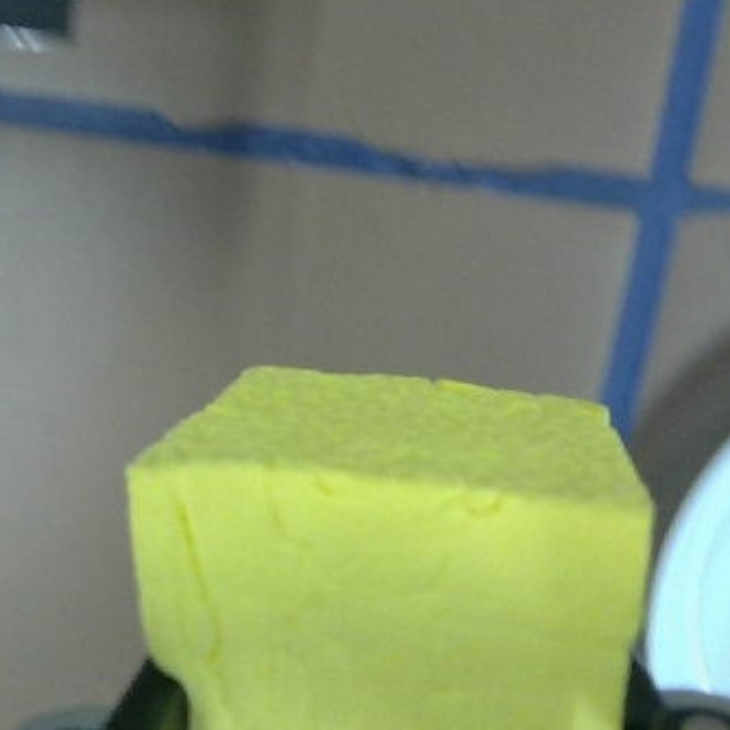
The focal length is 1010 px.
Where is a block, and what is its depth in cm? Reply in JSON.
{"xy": [386, 591], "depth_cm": 11.2}
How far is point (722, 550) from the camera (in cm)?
28.4
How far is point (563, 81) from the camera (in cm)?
26.3
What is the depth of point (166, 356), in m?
0.296
